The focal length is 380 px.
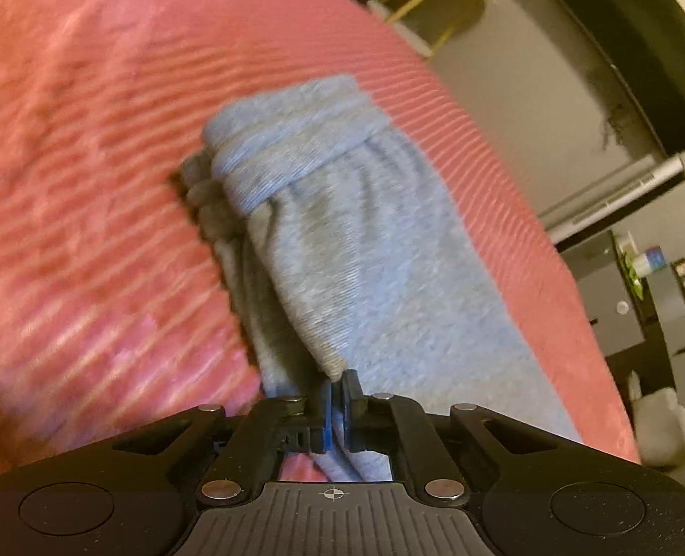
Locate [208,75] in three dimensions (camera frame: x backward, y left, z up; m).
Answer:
(-0.242, 0.100, 0.153)

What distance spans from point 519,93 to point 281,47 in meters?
1.98

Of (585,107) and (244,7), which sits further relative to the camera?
(585,107)

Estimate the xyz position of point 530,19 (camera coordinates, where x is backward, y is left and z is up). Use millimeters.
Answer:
(-1534, -1048, 1433)

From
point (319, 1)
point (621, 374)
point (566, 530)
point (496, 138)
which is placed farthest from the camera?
point (496, 138)

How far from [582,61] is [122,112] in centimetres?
221.4

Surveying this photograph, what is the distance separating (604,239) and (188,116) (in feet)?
6.51

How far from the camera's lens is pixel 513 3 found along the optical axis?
1536mm

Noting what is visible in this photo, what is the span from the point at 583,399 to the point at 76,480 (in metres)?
0.58

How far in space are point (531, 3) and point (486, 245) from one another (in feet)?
6.70

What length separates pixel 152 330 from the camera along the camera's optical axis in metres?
0.15

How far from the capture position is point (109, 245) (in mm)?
153

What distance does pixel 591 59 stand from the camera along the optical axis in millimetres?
1450

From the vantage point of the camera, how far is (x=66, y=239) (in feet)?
0.46

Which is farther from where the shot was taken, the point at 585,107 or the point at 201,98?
the point at 585,107

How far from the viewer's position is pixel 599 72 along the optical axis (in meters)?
1.45

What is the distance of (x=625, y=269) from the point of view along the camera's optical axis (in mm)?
1466

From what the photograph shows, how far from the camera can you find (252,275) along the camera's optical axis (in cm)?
18.1

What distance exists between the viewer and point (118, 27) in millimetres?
202

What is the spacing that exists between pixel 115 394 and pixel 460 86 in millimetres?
2300

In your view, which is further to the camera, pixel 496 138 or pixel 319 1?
pixel 496 138

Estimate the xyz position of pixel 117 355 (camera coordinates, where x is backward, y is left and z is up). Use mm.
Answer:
(-138, 96, -33)

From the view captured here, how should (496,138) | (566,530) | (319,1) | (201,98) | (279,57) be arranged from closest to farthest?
(566,530), (201,98), (279,57), (319,1), (496,138)
